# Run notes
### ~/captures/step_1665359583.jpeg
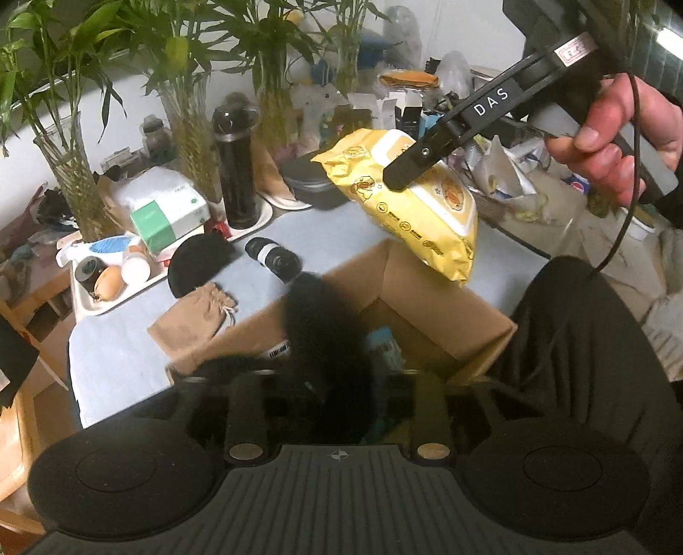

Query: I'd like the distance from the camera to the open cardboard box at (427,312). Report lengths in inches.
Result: 13.3 inches
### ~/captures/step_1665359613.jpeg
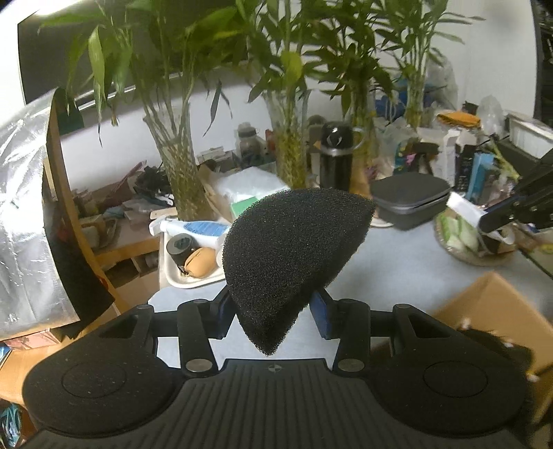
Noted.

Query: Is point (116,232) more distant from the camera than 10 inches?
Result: Yes
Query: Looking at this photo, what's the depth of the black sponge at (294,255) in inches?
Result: 5.2 inches
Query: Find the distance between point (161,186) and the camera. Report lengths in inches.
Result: 30.1 inches
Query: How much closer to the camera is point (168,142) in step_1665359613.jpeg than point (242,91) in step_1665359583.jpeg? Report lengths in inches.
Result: 17.5 inches
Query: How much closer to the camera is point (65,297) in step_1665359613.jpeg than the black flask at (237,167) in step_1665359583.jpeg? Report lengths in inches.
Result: 5.8 inches
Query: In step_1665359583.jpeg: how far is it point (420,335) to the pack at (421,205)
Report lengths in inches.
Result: 8.1 inches
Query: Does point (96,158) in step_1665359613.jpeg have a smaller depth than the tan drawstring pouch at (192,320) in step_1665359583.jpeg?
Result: No
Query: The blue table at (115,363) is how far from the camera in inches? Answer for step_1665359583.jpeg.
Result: 15.1 inches
